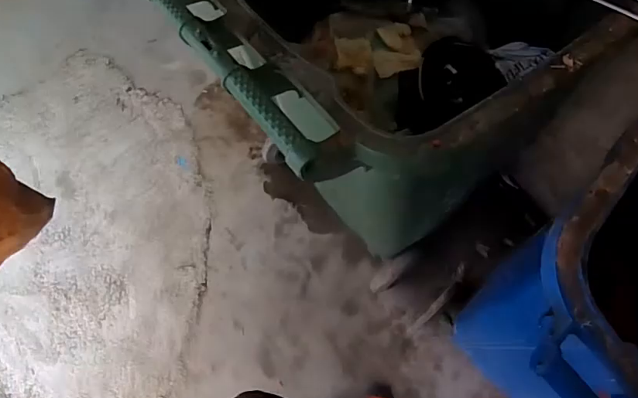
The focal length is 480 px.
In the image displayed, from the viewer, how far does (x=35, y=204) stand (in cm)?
89.2

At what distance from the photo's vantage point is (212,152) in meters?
1.66

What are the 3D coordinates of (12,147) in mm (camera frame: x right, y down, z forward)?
(-1285, -272, 1702)

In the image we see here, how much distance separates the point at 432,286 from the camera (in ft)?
5.16

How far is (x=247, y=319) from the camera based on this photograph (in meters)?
1.47

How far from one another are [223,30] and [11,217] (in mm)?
589

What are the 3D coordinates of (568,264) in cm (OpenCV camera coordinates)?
(25.4, 6.0, 43.6)

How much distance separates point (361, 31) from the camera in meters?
1.03

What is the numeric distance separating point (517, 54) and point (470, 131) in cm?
58.6

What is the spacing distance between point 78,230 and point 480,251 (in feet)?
4.73

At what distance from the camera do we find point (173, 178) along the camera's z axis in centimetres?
164.9

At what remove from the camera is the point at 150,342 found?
1429 mm

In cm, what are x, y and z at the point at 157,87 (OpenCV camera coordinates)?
(-64.3, -46.2, 180.5)

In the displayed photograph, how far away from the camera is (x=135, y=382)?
1391 millimetres

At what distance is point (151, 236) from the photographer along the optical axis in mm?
1564
